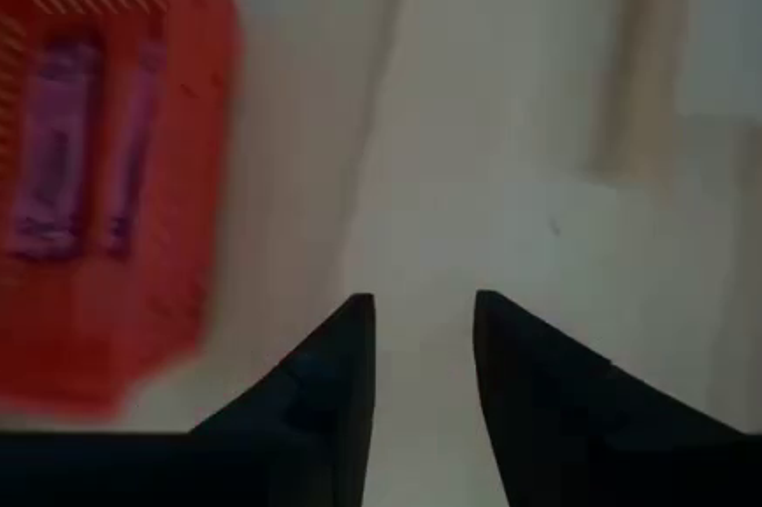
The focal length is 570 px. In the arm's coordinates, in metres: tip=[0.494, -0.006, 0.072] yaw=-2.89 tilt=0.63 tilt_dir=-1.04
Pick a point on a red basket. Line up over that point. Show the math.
Red basket: pixel (11, 181)
Spot straight below the gripper: (449, 335)
Offset right in the image ≈ -0.159 m
Offset up in the image ≈ 0.056 m
Image right, in the arm's axes = (cos(yaw), sin(yaw)) = (cos(-2.89), sin(-2.89)) = (-0.969, -0.249)
Image up, in the arm's axes = (-sin(yaw), cos(yaw)) = (0.249, -0.969)
Move = offset right × image right + offset up × image up = -0.159 × (-0.969, -0.249) + 0.056 × (0.249, -0.969) = (0.168, -0.015) m
New position = tip + move = (0.494, -0.006) + (0.168, -0.015) = (0.662, -0.021) m
Length of the move = √(0.168² + (-0.015)²) = 0.169 m
Lined up to begin with (within 0.02 m)? 0.169 ≥ 0.02, so no
